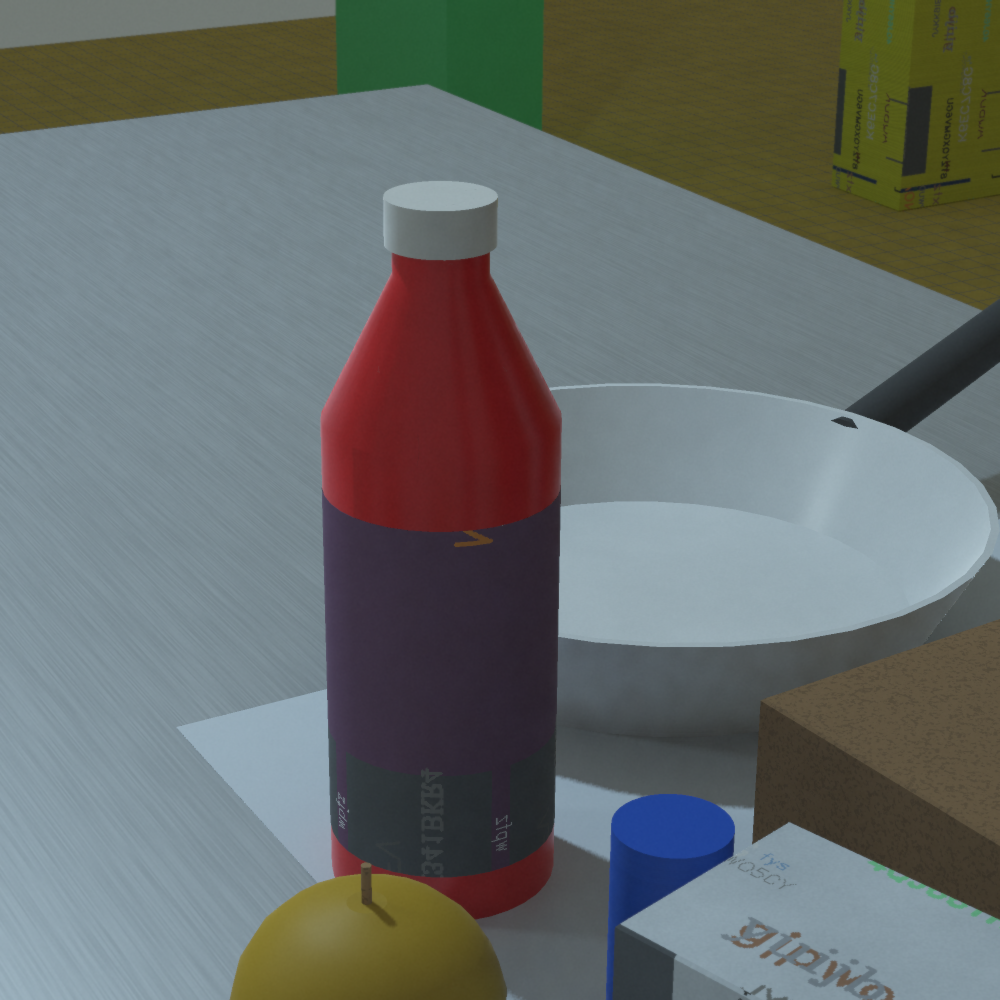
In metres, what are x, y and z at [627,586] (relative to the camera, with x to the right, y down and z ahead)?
(0.047, 0.032, 0.831)

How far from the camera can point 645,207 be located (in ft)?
4.36

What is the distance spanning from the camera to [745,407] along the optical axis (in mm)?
904

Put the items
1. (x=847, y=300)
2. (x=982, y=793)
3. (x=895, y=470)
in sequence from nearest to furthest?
(x=982, y=793) < (x=895, y=470) < (x=847, y=300)

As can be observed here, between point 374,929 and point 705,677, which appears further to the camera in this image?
point 705,677

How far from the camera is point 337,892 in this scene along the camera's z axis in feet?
1.76

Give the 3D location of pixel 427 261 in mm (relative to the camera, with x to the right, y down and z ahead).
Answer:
(-19, -62, 578)

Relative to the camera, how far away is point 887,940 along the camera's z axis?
1.558 ft

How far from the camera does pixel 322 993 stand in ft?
1.68

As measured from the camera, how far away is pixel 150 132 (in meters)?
1.49

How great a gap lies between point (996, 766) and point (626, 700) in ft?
0.51

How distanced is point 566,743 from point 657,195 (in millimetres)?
683

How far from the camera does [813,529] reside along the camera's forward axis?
0.88m

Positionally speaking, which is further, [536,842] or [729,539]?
[729,539]

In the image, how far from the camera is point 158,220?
1.30 meters

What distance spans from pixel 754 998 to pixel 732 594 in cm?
37.6

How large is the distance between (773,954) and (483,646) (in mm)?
156

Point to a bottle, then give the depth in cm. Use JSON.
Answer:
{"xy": [442, 571], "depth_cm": 59.1}
